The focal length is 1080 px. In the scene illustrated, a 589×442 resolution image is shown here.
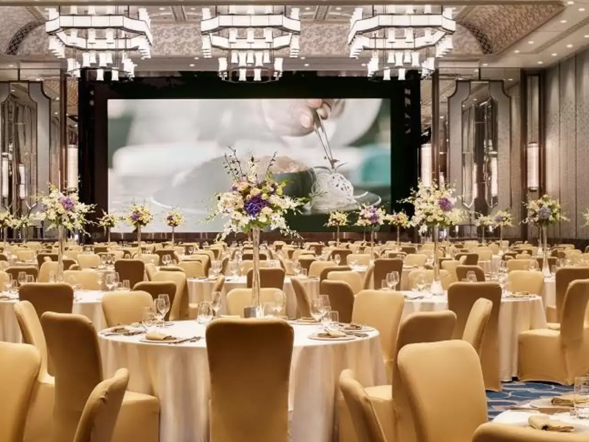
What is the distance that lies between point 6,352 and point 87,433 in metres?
1.05

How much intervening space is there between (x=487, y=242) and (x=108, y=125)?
9186 mm

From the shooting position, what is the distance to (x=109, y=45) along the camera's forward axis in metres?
17.0

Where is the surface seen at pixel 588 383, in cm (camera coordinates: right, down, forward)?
(85, 47, 319)

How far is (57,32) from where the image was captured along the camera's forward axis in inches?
632

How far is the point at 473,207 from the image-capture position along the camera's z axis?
26.5 m

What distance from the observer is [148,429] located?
547cm

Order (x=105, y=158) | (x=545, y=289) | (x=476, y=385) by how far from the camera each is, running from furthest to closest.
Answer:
(x=105, y=158), (x=545, y=289), (x=476, y=385)

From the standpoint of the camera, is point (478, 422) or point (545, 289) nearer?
point (478, 422)

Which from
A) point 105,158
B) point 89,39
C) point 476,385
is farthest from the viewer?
point 105,158

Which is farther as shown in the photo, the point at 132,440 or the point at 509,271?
the point at 509,271

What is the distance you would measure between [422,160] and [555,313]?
51.7 ft

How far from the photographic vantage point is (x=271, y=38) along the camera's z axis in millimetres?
17022

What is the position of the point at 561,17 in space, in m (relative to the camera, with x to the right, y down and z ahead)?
(4.58, -3.49, 19.05)

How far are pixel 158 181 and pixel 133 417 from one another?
2036 centimetres

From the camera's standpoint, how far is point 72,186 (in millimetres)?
17929

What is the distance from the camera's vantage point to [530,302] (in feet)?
28.8

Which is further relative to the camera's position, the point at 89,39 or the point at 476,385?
the point at 89,39

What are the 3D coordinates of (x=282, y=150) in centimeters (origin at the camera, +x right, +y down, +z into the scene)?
(-29, -165, 2569)

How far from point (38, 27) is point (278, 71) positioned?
220 inches

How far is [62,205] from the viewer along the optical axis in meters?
10.5

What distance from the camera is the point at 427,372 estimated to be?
3815mm

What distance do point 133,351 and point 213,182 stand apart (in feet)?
65.9
